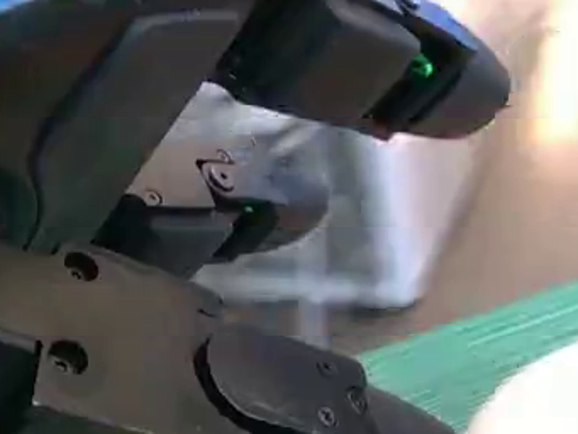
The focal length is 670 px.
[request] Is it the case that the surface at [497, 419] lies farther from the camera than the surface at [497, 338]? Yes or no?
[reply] No.
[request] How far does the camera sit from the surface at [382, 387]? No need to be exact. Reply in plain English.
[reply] Around 45 centimetres.
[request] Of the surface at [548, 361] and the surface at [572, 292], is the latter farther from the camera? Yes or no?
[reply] Yes.
